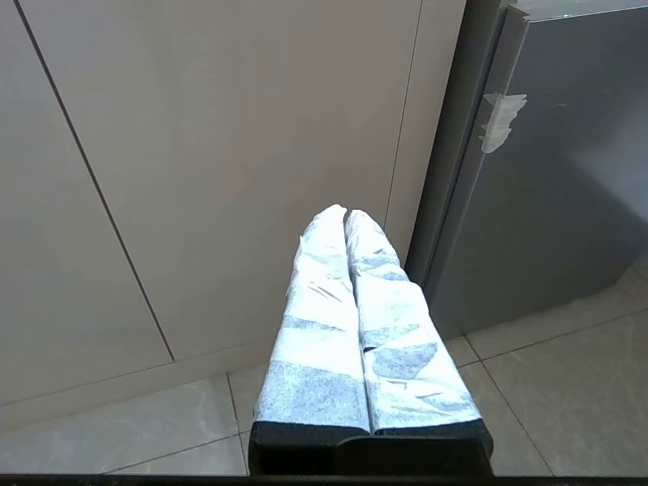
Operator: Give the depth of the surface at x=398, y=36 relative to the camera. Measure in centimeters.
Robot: About 55 cm.
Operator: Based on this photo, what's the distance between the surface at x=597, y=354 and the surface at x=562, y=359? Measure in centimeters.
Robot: About 10 cm.
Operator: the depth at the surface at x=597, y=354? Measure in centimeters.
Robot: About 115 cm.
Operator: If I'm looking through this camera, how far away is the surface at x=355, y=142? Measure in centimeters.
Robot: About 64 cm.
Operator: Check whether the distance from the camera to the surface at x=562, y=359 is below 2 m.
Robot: Yes.
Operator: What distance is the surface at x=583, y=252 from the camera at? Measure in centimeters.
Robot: About 101 cm.
